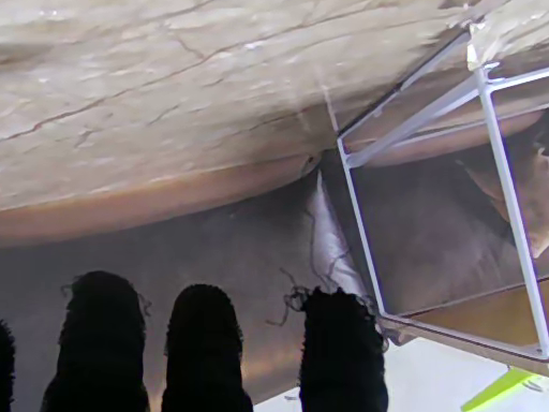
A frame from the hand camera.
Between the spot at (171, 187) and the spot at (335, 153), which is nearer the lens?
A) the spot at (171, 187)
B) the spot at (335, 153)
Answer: A) the spot at (171, 187)
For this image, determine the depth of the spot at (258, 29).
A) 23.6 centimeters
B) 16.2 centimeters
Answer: A) 23.6 centimeters
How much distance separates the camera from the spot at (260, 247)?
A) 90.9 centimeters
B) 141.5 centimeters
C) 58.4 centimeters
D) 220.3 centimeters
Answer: C) 58.4 centimeters
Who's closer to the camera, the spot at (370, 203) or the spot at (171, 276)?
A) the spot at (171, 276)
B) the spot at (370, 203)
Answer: A) the spot at (171, 276)
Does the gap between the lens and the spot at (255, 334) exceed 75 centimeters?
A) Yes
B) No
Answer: B) No
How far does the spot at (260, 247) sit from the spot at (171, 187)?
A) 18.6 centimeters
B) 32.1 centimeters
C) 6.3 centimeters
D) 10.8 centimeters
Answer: D) 10.8 centimeters
